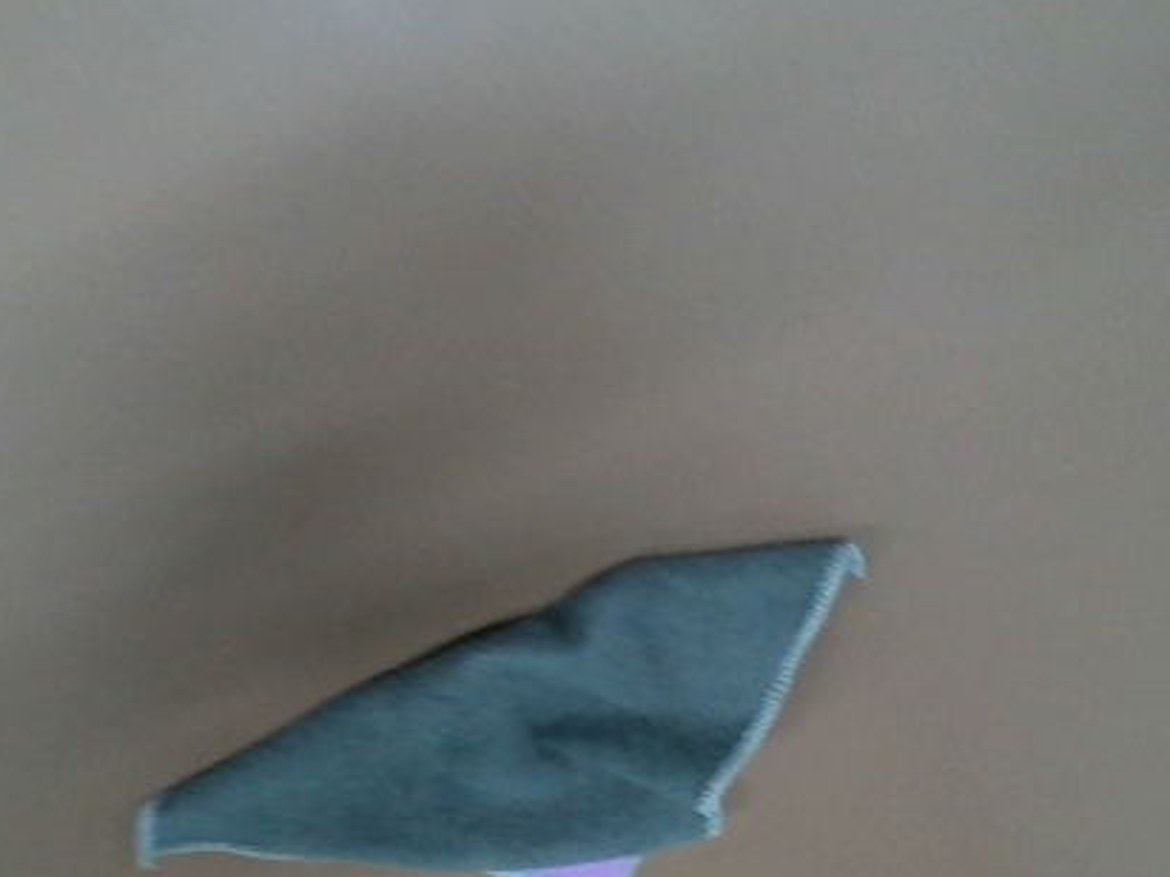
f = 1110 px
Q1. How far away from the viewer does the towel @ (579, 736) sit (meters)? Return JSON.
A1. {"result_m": 0.442}

